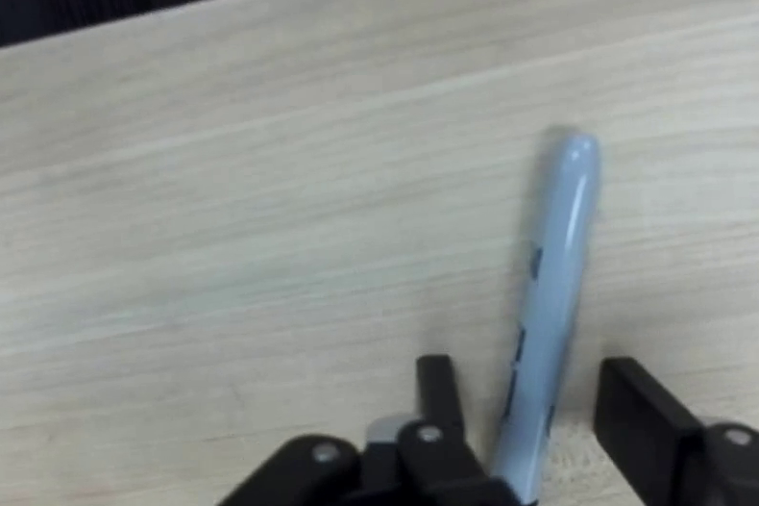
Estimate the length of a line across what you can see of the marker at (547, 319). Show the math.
Physical span ≈ 1.2 cm
Edges: (521, 314), (572, 324)
Span in the image = sqrt((572 - 521)^2 + (324 - 314)^2) = 52 px
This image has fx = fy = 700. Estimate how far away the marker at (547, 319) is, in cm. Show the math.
Distance from the camera = focal length * physical span / span in the image = 700 * 1.2 / 52 = 16.2 cm
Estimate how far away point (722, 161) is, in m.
0.150
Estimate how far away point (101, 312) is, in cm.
17.1
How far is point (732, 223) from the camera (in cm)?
15.5
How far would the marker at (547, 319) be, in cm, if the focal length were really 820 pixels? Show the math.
Distance from the camera = focal length * physical span / span in the image = 820 * 1.2 / 52 = 18.9 cm
